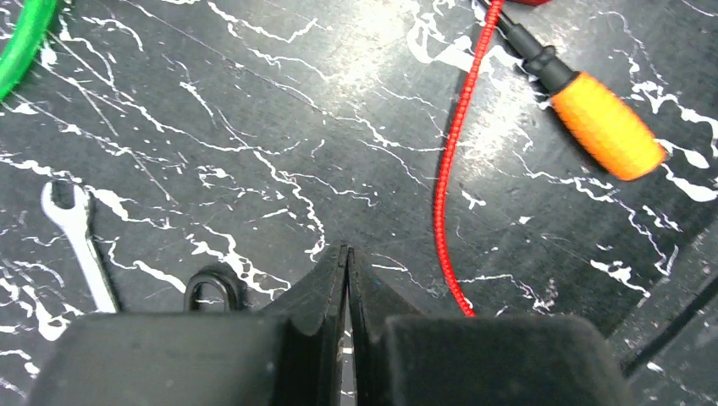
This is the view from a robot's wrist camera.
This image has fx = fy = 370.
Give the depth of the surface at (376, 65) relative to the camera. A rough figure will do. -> 21cm
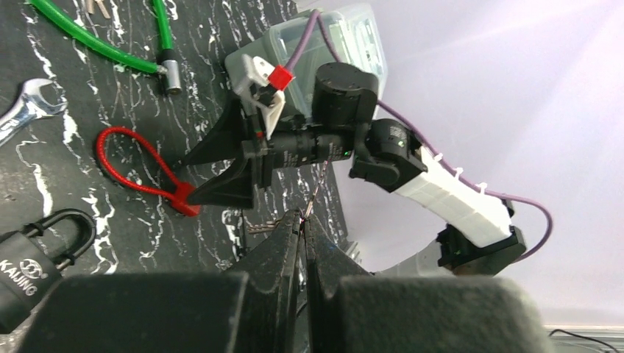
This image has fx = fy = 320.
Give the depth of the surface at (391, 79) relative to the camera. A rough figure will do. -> 88cm
